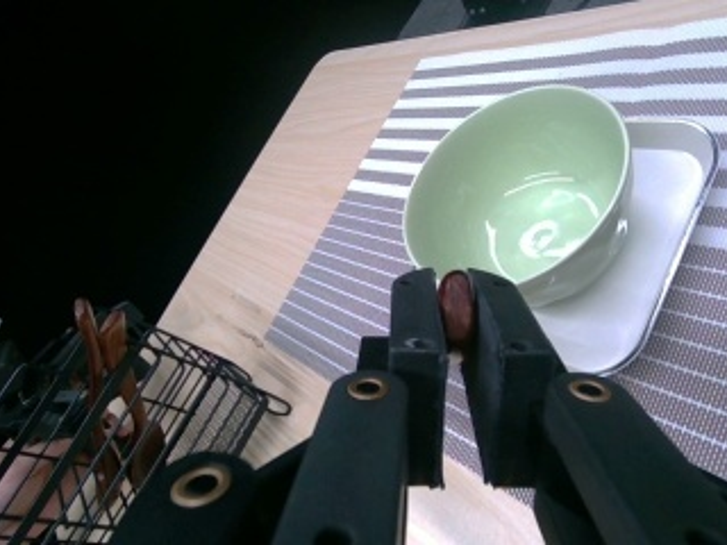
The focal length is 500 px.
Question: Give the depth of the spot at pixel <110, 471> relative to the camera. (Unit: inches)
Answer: 13.2

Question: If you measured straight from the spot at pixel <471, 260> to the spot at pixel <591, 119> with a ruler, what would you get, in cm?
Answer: 10.0

